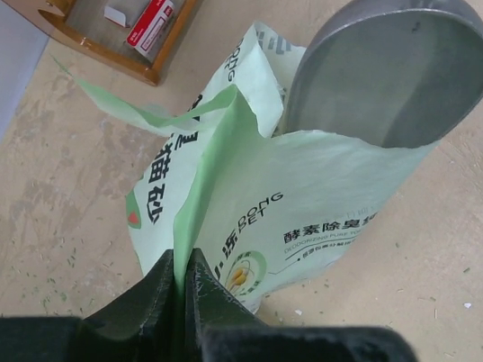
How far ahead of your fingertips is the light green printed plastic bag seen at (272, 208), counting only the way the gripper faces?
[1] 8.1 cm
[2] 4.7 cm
2
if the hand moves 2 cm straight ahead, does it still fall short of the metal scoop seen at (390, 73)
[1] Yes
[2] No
1
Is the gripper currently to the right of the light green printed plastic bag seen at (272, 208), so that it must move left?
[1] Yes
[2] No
2
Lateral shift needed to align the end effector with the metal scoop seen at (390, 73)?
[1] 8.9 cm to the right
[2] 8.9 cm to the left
1
